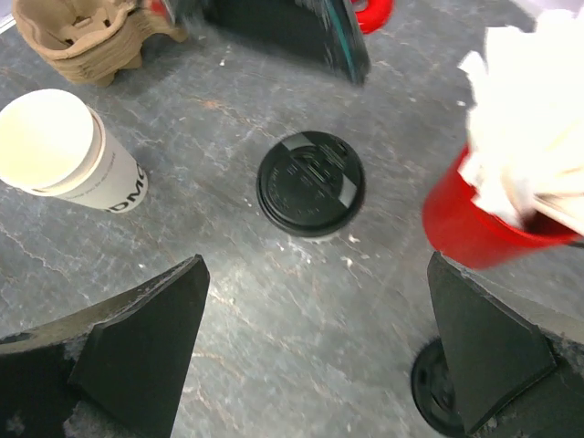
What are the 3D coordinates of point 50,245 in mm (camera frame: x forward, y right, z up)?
(452, -264, -29)

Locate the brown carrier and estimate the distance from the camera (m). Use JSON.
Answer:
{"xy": [83, 37], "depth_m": 0.413}

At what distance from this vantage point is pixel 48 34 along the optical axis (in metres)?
0.435

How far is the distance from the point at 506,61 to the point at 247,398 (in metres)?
0.358

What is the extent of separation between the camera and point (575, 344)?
2.54 inches

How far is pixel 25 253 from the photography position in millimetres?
453

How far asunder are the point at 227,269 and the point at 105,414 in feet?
1.119

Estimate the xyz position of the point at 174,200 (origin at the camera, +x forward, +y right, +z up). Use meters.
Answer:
(0.449, -0.129, 0.021)

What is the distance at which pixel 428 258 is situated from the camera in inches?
15.80

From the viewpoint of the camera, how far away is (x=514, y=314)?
8.5 cm

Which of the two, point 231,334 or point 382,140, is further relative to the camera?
point 382,140

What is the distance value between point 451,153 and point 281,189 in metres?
0.222

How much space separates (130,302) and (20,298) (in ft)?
1.399

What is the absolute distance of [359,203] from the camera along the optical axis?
309 millimetres

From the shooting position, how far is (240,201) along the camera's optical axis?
0.440 m

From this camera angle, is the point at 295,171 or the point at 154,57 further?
the point at 154,57

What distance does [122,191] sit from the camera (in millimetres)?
407

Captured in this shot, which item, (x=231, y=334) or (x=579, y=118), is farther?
(x=231, y=334)
